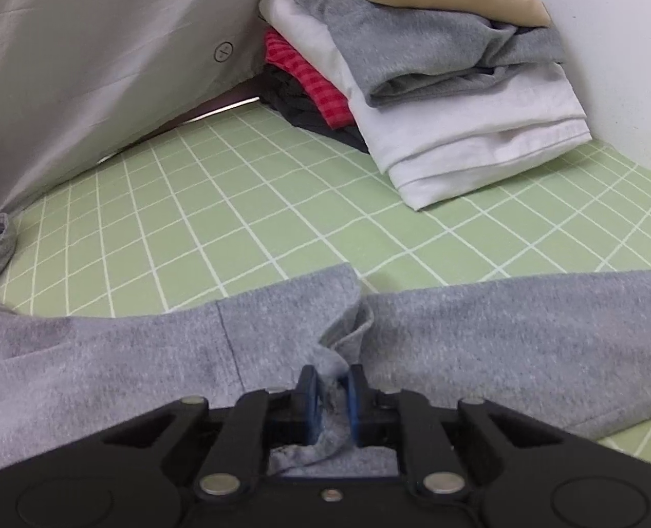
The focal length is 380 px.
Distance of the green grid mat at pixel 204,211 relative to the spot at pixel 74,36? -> about 26.4 centimeters
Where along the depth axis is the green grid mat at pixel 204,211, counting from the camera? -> about 30.6 centimeters
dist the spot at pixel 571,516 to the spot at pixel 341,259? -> about 21.6 centimeters
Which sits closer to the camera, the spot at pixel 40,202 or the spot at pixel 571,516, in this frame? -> the spot at pixel 571,516
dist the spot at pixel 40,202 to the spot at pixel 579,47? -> about 67.0 centimeters
